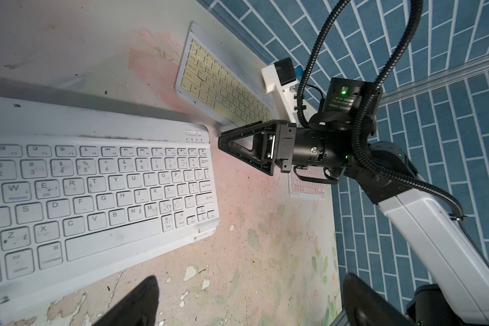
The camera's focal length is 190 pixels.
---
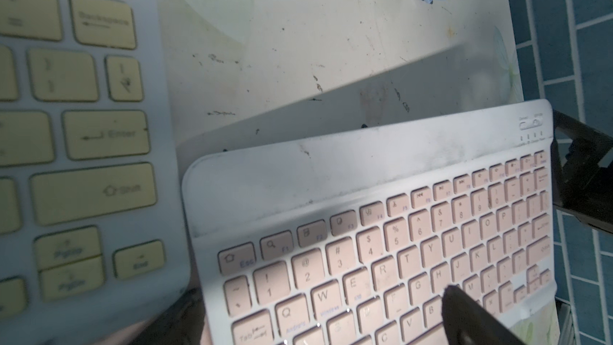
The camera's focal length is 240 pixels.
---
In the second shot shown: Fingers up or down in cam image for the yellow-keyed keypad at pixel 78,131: up
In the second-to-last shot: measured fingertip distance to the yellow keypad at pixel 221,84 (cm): 34
